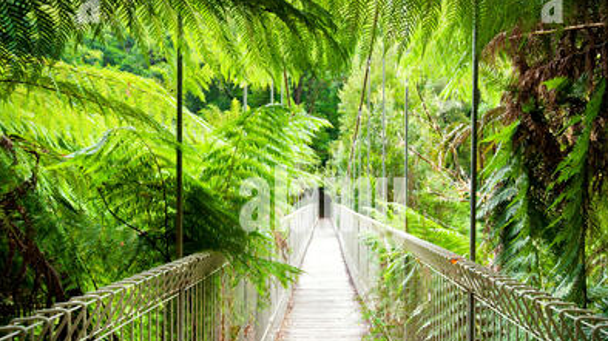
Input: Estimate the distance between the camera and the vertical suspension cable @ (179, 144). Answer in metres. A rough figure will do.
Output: About 2.4 m.
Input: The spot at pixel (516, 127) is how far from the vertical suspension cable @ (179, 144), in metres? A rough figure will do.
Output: About 1.6 m.
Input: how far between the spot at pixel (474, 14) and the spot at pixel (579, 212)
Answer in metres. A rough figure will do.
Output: About 1.0 m.
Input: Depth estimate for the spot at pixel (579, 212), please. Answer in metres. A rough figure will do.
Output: About 2.5 m.
